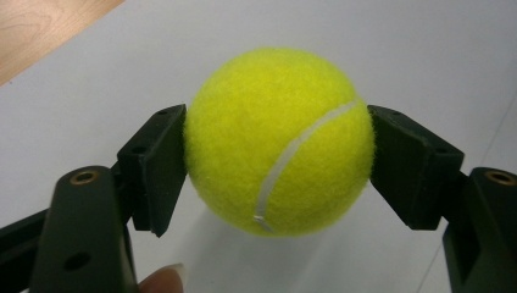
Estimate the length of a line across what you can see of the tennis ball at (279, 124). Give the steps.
True span ≈ 5.3 cm
Endpoints: (279, 49), (279, 235)
Apparent span = 235 − 49 = 186 px
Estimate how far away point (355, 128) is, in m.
0.070
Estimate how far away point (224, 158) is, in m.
0.069
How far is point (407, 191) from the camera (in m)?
0.079
